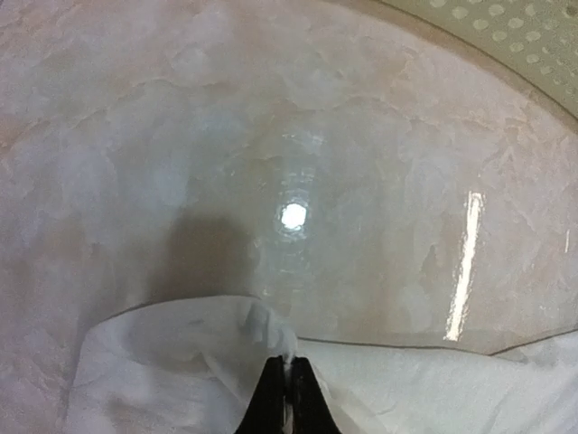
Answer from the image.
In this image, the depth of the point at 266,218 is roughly 13.0 centimeters.
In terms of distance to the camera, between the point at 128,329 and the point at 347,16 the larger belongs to the point at 347,16.
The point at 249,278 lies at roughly 12.7 centimeters from the camera.
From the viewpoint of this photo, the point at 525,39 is 12.2 centimeters away.
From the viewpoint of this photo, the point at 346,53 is 14.2 centimeters away.
